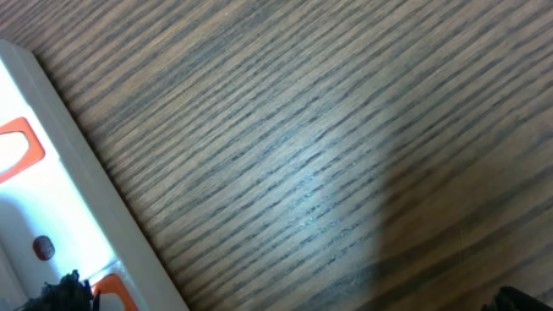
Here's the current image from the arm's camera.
The along-axis distance from the fingertips to the white power strip @ (1, 154) works out to 0.03 m.
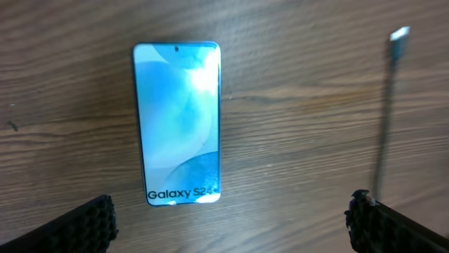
The along-axis distance from the fingertips to the phone @ (177, 67) works out to 0.13 m.
